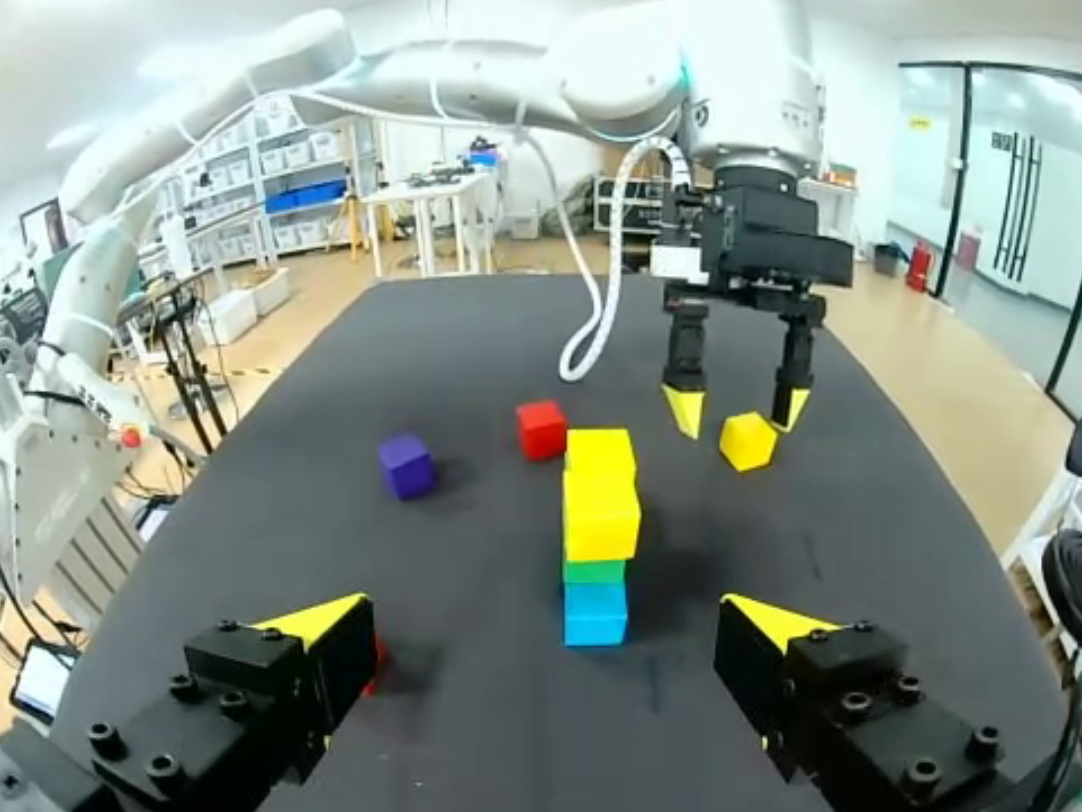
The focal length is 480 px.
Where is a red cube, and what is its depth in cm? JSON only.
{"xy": [541, 419], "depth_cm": 35.1}
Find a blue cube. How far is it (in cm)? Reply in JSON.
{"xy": [597, 610], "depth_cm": 22.2}
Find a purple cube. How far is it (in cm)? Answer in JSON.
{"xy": [406, 462], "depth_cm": 31.0}
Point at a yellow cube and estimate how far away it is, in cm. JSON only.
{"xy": [745, 441], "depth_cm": 33.6}
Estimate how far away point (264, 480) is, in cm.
33.4
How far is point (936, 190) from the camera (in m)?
2.940
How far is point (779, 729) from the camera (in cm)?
6.9
